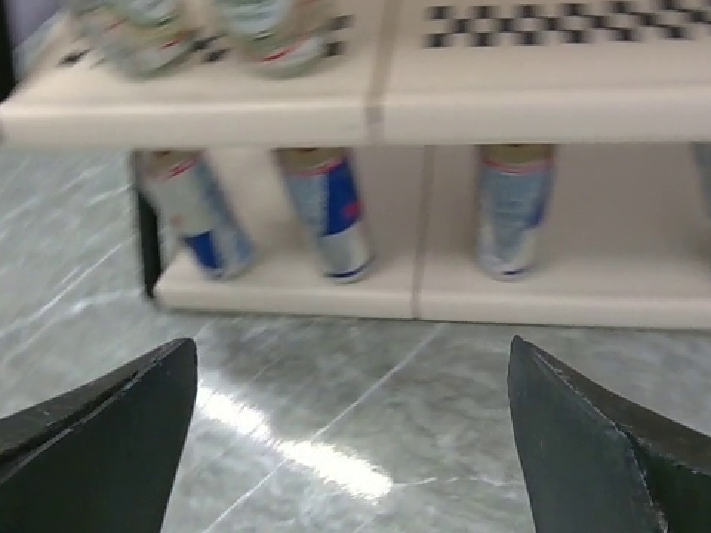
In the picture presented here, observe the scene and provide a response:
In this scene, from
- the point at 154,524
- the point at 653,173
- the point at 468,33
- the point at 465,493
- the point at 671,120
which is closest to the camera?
the point at 154,524

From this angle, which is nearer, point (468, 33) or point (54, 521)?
point (54, 521)

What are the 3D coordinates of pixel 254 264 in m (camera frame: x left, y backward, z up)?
(0.088, -0.513, 0.002)

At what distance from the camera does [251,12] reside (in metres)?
0.292

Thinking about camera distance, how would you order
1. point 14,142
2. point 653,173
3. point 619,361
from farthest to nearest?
point 653,173 > point 619,361 > point 14,142

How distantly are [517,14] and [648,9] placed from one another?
6.8 cm

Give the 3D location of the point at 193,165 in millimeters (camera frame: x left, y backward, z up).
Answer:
(113, -410, 71)

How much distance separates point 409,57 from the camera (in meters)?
0.318

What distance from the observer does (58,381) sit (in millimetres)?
514

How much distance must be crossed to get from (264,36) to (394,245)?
0.237m

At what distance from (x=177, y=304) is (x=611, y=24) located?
398 millimetres

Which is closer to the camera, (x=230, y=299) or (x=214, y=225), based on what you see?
(x=214, y=225)

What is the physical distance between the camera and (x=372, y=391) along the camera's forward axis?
458 millimetres

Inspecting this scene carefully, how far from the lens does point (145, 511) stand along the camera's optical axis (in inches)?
4.57

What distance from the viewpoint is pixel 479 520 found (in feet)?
1.292

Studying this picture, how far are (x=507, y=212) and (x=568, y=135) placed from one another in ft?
0.363

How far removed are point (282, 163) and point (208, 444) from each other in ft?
0.760

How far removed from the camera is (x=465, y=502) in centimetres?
40.1

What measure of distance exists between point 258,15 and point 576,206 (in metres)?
0.315

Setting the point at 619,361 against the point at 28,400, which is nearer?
the point at 619,361

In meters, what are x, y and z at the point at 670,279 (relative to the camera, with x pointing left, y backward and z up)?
(-0.241, -0.437, -0.010)

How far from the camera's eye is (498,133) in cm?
29.4

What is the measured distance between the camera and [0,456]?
0.076m
